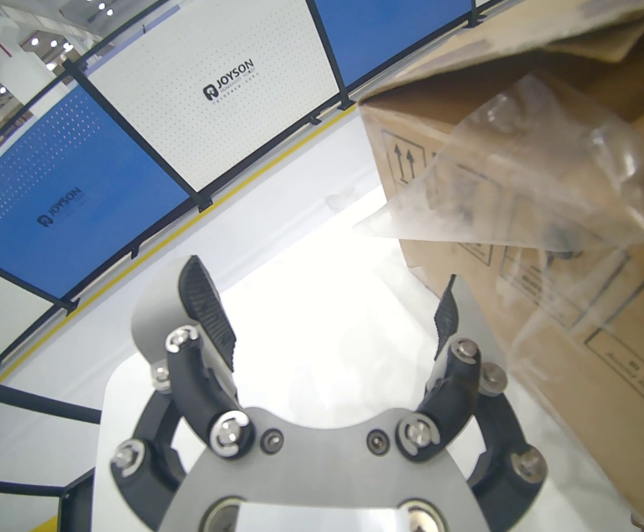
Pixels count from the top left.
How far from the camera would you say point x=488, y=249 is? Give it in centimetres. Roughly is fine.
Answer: 11 centimetres from the camera.
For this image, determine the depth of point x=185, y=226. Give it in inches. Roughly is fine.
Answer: It's about 82 inches away.
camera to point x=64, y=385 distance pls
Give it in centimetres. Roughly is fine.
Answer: That's 149 centimetres.
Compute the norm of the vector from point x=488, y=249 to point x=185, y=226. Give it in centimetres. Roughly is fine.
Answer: 234 centimetres
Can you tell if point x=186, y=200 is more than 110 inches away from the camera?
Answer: No
